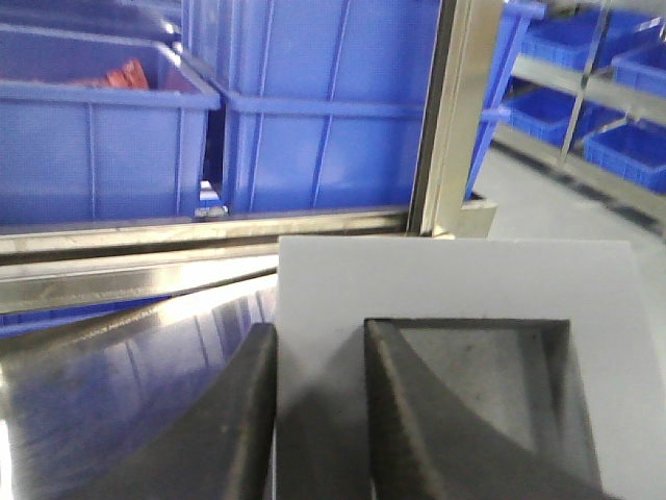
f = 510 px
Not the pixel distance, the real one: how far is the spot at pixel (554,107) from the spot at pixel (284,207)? They're about 2749 mm apart.
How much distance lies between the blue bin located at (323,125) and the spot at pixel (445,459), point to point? Somewhere around 661 mm.
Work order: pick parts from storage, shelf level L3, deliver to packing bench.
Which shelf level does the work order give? The work order gives shelf level L3.
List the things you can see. I can see blue bins, metal racks, a small red item in a bin, a grey-white object and dark gripper fingers.
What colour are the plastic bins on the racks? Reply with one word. Blue
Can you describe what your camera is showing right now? My gripper is in front of a grey-white object with a dark recess, near metal racks holding blue plastic bins.
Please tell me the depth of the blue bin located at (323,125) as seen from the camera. I'd say 707 mm.
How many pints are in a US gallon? Eight pints
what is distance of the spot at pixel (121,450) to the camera Roughly 434 mm from the viewpoint.
